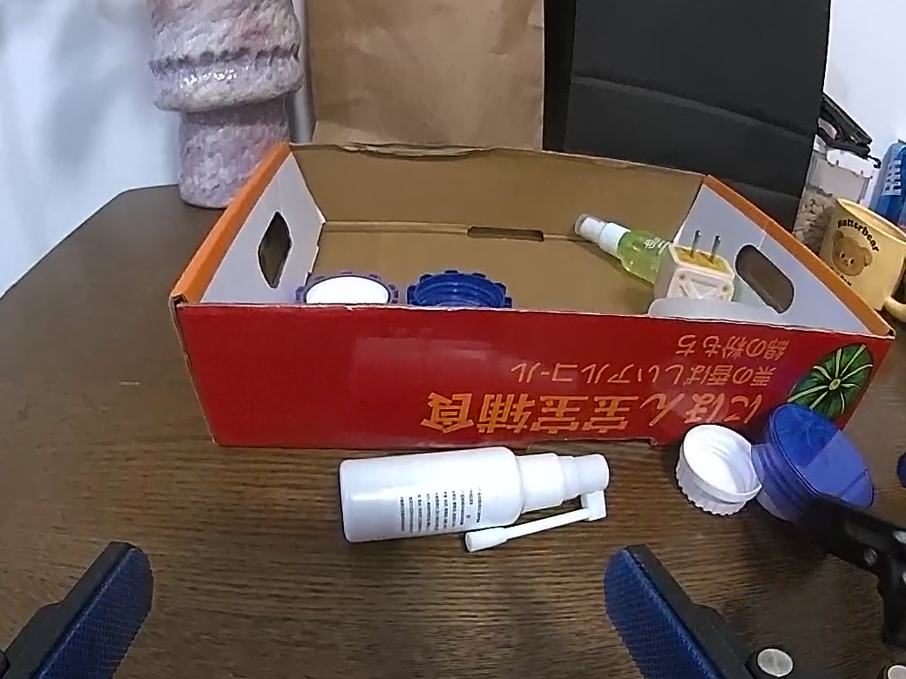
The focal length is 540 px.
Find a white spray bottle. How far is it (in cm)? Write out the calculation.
Position in the image: (450, 491)
Endpoints: (471, 449), (480, 550)
Size in the image = sqrt((480 - 471)^2 + (550 - 449)^2) = 101 px
Physical size: about 3.4 cm
Distance from the camera = focal length * physical size / size in the image = 540 * 3.4 / 101 = 18.2 cm
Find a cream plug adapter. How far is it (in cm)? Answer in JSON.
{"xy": [699, 278], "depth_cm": 24.7}
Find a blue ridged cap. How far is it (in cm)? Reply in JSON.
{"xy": [459, 291], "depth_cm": 27.9}
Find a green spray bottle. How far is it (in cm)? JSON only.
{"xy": [629, 243], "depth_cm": 32.8}
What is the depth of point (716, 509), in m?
0.182
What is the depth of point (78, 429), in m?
0.225
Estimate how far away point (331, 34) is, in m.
0.389
